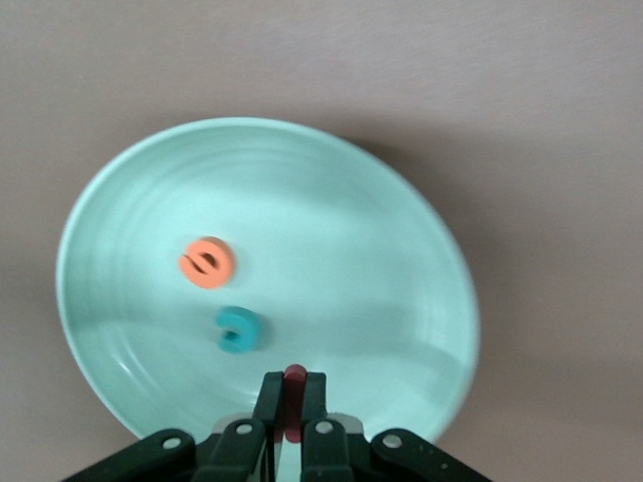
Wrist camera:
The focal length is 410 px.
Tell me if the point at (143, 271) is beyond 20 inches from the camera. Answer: no
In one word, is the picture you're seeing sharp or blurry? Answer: Blurry
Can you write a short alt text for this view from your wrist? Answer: A gripper holds a red object over a mint-coloured plate with two small foam-like pieces on it.
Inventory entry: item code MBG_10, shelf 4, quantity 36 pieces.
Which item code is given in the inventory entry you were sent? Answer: MBG_10
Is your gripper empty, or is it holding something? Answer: It is holding a red object between its fingers.
